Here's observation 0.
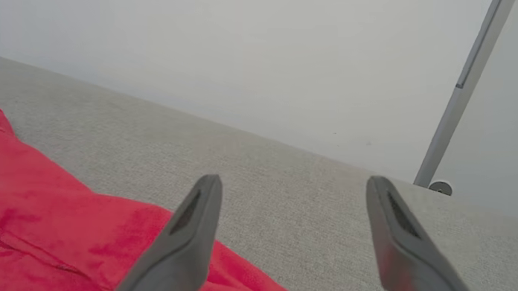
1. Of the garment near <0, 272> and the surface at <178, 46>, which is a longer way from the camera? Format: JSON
{"result": "surface at <178, 46>"}
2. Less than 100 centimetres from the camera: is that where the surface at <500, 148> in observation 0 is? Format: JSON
{"result": true}
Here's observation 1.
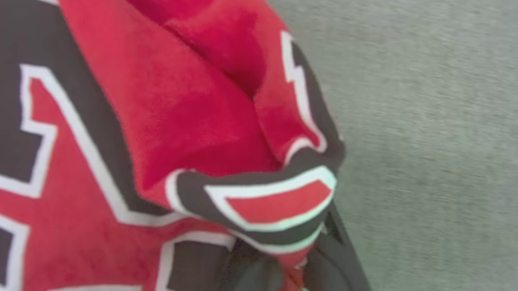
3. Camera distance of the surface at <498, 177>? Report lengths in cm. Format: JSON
{"result_cm": 16.0}
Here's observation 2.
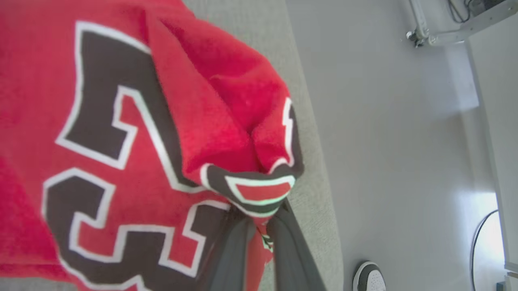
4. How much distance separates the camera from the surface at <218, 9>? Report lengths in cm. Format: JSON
{"result_cm": 16.9}
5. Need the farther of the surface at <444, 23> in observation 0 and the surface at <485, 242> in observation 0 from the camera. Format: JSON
{"result": "surface at <444, 23> in observation 0"}
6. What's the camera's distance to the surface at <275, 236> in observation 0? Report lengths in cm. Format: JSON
{"result_cm": 31.8}
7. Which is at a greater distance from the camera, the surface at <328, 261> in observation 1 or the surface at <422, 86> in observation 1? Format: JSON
{"result": "surface at <422, 86> in observation 1"}
